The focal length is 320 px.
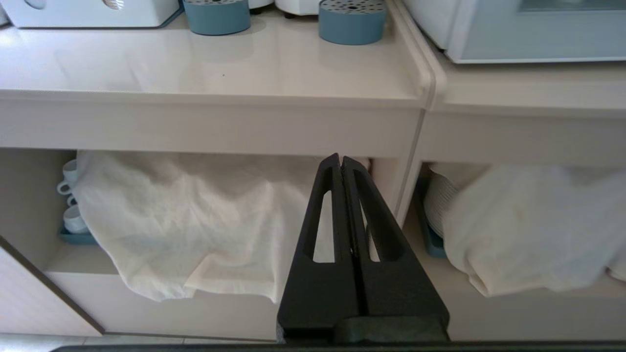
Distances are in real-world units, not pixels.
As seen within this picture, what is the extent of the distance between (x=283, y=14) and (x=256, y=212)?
0.43 meters

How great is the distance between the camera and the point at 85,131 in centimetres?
46.8

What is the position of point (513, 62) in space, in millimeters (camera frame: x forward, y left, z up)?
(463, -292, 169)

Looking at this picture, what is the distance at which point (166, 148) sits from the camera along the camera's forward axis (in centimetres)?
48.5

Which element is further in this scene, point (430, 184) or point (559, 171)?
point (430, 184)

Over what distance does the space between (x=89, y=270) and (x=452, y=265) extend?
890 mm

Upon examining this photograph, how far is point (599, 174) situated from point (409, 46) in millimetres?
475

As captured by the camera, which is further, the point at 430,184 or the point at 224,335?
the point at 224,335

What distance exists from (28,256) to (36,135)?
1.408 ft

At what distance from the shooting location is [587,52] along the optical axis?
1.506 ft

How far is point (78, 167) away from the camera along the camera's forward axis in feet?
2.56

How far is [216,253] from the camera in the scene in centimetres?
76.4

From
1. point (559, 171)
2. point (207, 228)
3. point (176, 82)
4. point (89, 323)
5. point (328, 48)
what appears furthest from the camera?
point (89, 323)

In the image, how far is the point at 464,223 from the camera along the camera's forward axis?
0.69 metres

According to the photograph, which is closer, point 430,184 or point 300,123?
point 300,123

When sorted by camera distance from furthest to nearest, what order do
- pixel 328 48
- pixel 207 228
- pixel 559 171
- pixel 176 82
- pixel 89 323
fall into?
pixel 89 323 > pixel 207 228 > pixel 559 171 > pixel 328 48 > pixel 176 82

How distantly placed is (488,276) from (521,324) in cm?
26.0

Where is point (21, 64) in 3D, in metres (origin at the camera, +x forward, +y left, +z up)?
(0.485, 0.445, 0.172)

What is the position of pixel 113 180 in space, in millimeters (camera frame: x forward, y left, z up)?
(745, 470, -5)

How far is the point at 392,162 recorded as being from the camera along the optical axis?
52.1cm

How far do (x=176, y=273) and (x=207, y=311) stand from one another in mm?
181

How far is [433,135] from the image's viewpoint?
1.461ft

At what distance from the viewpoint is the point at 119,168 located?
2.464ft
